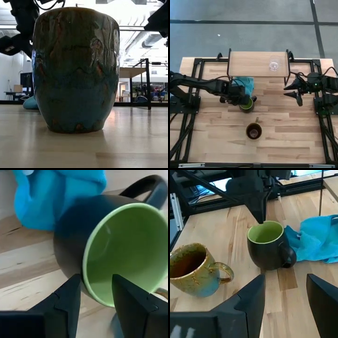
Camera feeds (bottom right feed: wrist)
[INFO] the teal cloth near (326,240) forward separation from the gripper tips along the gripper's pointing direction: 312 mm
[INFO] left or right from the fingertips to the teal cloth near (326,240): right
